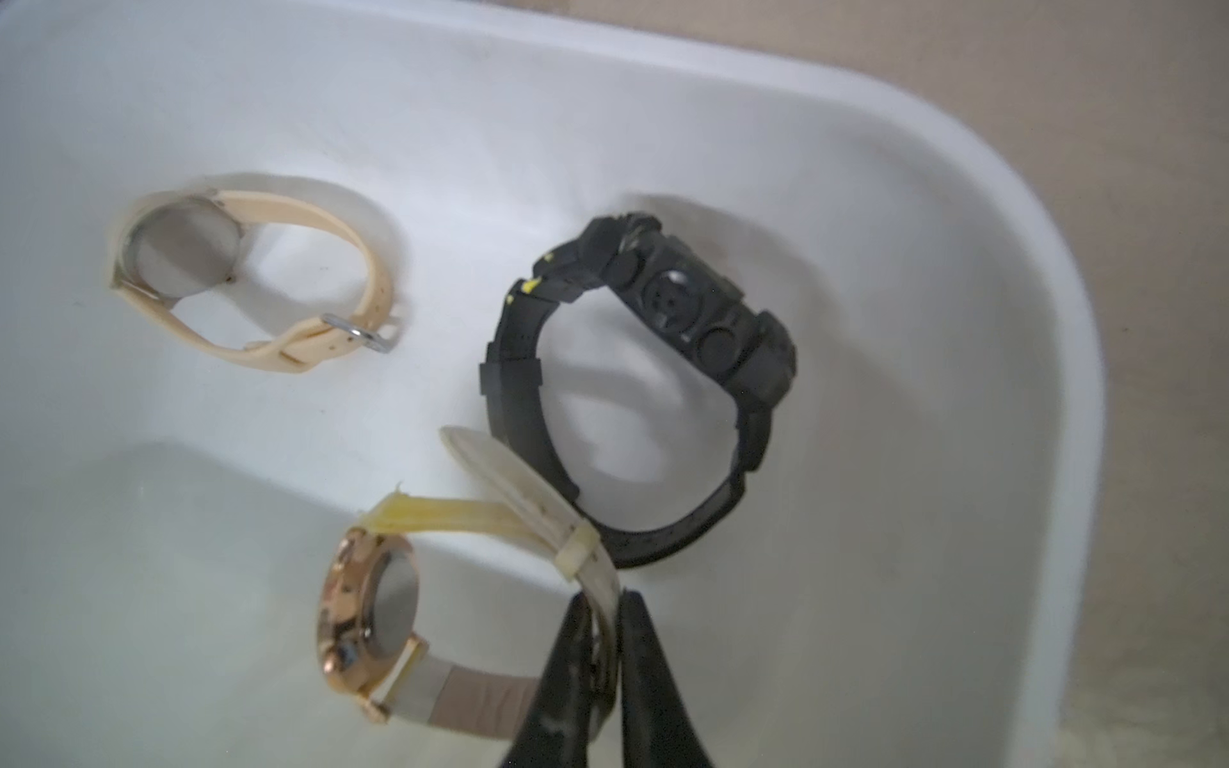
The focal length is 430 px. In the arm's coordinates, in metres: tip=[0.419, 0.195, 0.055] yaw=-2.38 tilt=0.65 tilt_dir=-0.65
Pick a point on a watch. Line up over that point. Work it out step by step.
Watch: at (176, 244)
Where the gripper would land: (624, 581)
Error right in the image: about -0.141 m
Error up in the image: about 0.096 m
Image right, in the arm's axes = (cos(yaw), sin(yaw)) = (cos(-2.38), sin(-2.38)) = (-0.724, -0.690)
Image up, in the arm's axes = (-sin(yaw), cos(yaw)) = (0.690, -0.724)
Move = error right * image right + error up * image up = -0.141 * (-0.724, -0.690) + 0.096 * (0.690, -0.724) = (0.168, 0.028) m
Target = tip + move = (0.419, 0.195) + (0.168, 0.028) = (0.587, 0.223) m
Length of the move = sqrt(0.168^2 + 0.028^2) = 0.170 m
Lined up to begin with (within 0.02 m)? 0.170 >= 0.02, so no
